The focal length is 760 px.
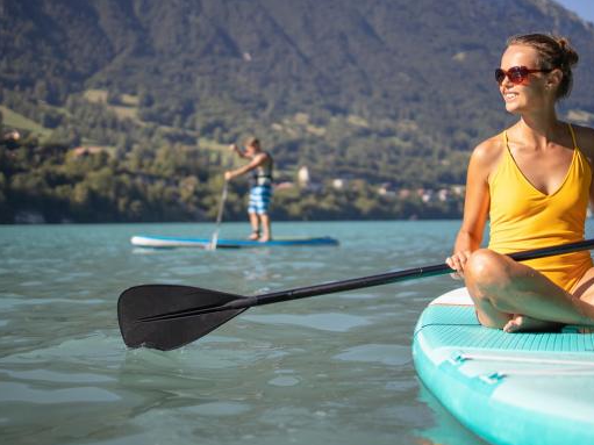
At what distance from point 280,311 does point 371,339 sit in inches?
64.6

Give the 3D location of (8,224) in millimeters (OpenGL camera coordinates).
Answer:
(-24959, -203, -65348)

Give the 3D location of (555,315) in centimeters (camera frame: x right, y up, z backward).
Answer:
(131, -47, -386)

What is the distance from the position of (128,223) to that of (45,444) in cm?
7570

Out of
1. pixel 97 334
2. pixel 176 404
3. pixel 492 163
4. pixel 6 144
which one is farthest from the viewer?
pixel 6 144

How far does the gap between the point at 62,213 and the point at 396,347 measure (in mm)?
70775

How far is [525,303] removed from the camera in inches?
149

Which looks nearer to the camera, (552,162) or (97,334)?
(552,162)

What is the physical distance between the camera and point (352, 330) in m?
5.91

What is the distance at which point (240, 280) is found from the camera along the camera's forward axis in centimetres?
962

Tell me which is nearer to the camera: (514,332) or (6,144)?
(514,332)

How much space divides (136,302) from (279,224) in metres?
74.8

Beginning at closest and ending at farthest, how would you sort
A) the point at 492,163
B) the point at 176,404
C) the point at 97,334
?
the point at 176,404
the point at 492,163
the point at 97,334

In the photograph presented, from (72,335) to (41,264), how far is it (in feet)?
25.8

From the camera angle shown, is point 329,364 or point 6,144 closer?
point 329,364

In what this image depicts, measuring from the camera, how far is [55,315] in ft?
21.6

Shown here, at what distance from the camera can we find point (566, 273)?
412 centimetres

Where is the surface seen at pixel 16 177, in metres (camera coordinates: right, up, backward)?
(-26.15, 4.23, -70.45)

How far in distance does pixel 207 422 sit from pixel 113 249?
16066mm

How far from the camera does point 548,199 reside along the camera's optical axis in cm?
404

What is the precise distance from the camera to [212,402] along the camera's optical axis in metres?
3.65

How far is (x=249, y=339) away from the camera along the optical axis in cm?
545

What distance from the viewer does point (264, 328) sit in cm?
601
